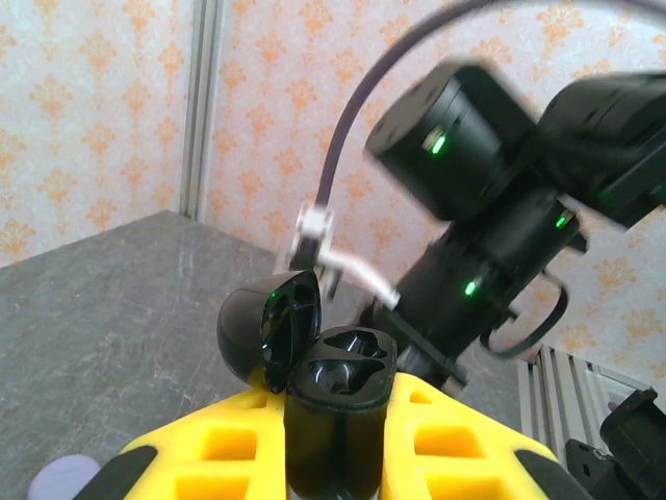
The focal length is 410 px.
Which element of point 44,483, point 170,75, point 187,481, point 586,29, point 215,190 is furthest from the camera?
point 215,190

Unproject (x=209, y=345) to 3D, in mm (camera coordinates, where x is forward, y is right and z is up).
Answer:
(511, -148, -118)

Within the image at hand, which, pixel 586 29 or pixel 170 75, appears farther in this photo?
pixel 170 75

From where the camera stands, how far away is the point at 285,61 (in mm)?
704

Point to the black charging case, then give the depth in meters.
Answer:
[339, 402], 0.072 meters

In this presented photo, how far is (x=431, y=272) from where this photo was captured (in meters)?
0.236

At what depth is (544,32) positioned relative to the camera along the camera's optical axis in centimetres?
55.7

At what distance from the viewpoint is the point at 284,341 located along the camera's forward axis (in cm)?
8.3

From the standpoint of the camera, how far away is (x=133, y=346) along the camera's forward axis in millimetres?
481

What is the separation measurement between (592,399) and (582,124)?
53.1 centimetres

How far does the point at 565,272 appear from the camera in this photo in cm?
64.2

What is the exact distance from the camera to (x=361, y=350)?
100mm

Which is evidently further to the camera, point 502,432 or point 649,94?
point 649,94

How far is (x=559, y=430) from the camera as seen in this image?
52.0 cm

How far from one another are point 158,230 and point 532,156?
0.677 m

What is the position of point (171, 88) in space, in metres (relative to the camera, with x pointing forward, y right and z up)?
(0.724, -0.279, 0.290)

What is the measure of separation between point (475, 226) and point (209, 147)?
0.694 metres

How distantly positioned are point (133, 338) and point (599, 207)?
0.488 metres
